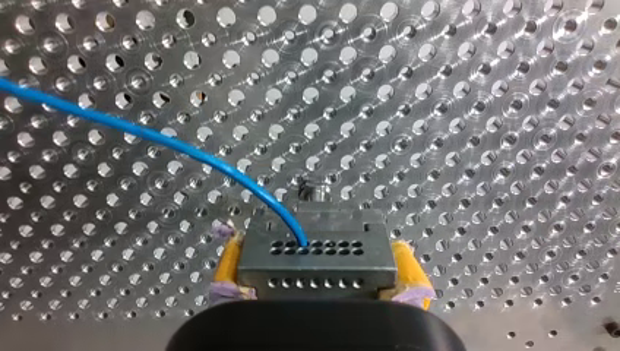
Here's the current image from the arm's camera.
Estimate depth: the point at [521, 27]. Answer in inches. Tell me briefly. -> The depth is 8.7 in.
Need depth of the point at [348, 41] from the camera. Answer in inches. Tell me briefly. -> Somewhere near 8.8 in.
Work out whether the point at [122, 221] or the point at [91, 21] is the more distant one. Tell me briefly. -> My answer is the point at [122, 221].
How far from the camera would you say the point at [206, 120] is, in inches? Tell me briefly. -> The depth is 9.6 in.
